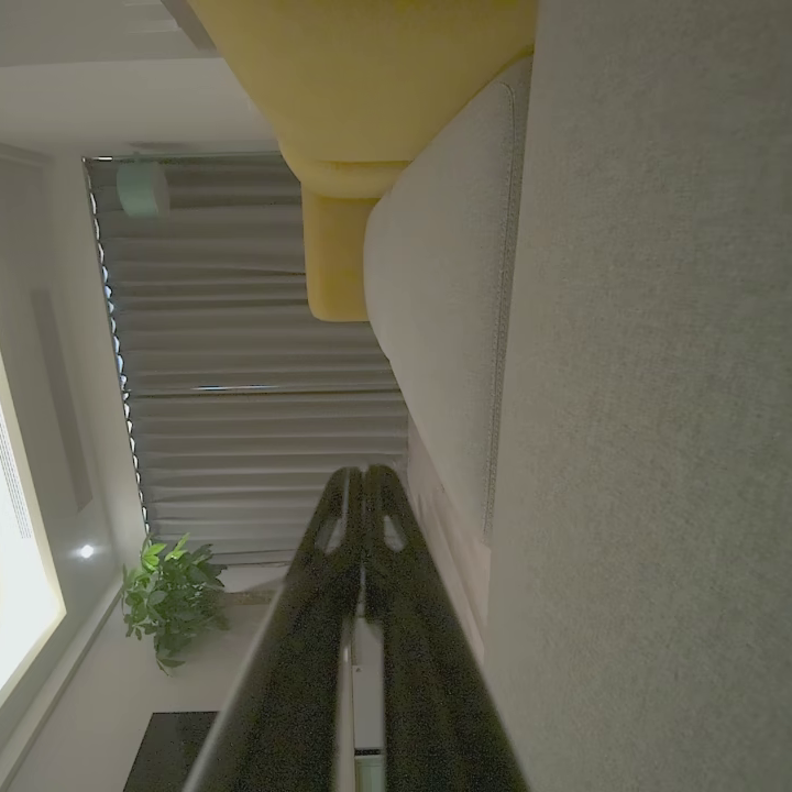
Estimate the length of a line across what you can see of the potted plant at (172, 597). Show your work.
Physical size ≈ 76.4 cm
Endpoints: (128, 632), (216, 563)
Size in pixels = √((216 − 128)² + (632 − 563)²) = 112 px
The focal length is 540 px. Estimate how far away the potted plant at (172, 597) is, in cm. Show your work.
Distance from the camera = focal length × physical size / size in pixels = 540 × 76.4 / 112 = 368.4 cm
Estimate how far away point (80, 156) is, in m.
3.281
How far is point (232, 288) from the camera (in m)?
3.620
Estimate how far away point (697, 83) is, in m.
0.175
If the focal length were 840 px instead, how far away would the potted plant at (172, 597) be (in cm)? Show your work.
Distance from the camera = focal length × physical size / size in pixels = 840 × 76.4 / 112 = 573.0 cm
